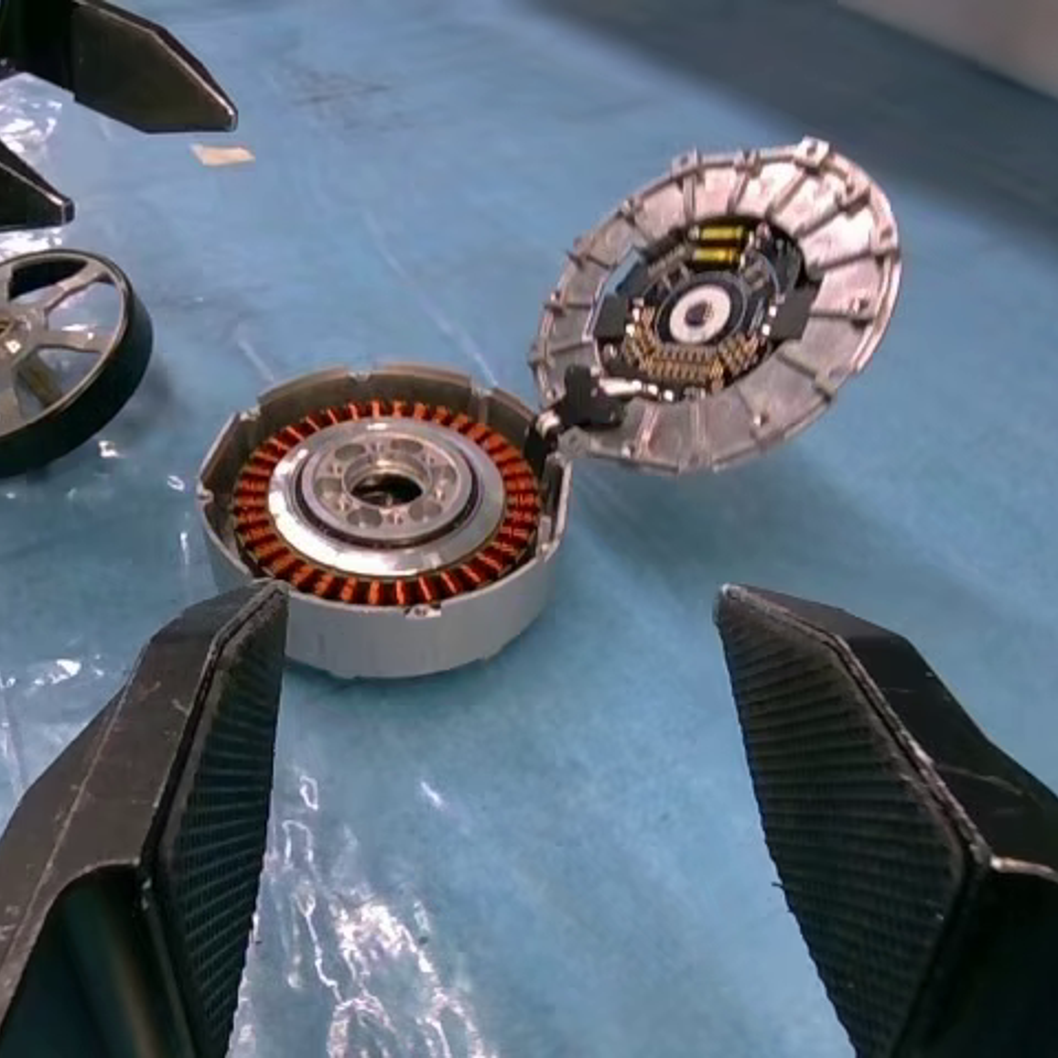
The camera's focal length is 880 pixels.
the lid at (710, 318) width: 9.0 cm
